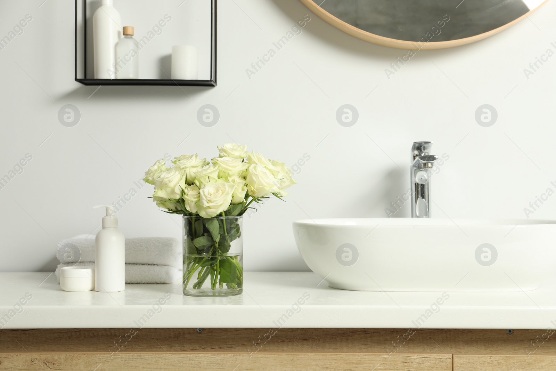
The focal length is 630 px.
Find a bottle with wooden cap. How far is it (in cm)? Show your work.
Location: (127, 55)
Endpoints: (126, 78), (128, 25)
Size in the image = √((128 − 126)² + (78 − 25)²) = 53 px
Actual size ≈ 12.6 cm
Distance = focal length × actual size ÷ size in the image = 630 × 12.6 ÷ 53 = 149.8 cm
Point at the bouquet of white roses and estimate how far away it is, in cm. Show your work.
Location: (215, 204)
Endpoints: (185, 290), (237, 144)
Size in the image = √((237 − 185)² + (290 − 144)²) = 155 px
Actual size ≈ 29.0 cm
Distance = focal length × actual size ÷ size in the image = 630 × 29.0 ÷ 155 = 117.9 cm
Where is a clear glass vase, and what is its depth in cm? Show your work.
Location: (213, 256)
Endpoints: (212, 296), (213, 217)
Size in the image = √((213 − 212)² + (296 − 217)²) = 79 px
Actual size ≈ 14.8 cm
Distance = focal length × actual size ÷ size in the image = 630 × 14.8 ÷ 79 = 118.0 cm
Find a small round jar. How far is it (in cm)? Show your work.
Location: (77, 278)
Endpoints: (60, 278), (94, 279)
Size in the image = √((94 − 60)² + (279 − 278)²) = 34 px
Actual size ≈ 6.7 cm
Distance = focal length × actual size ÷ size in the image = 630 × 6.7 ÷ 34 = 124.1 cm
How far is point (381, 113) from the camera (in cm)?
155.2
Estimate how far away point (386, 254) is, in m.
1.164
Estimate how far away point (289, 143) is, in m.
1.551
